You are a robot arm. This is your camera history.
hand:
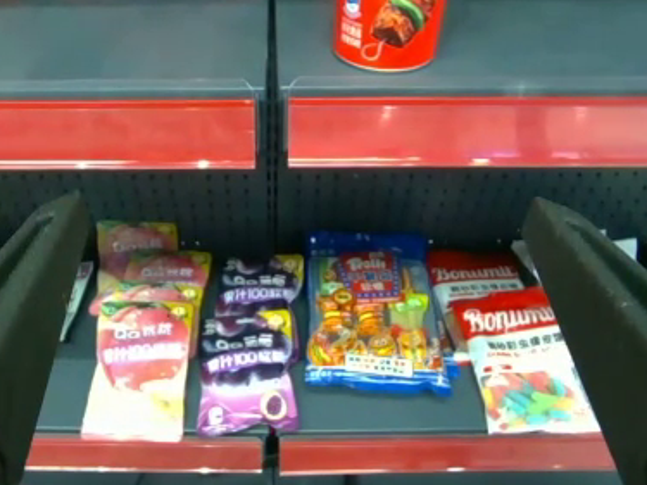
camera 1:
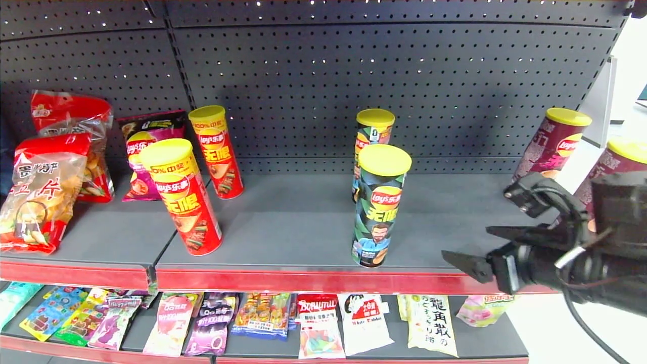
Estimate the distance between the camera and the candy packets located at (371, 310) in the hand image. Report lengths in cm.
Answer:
68.2
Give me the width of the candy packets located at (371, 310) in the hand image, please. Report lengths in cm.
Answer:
15.4
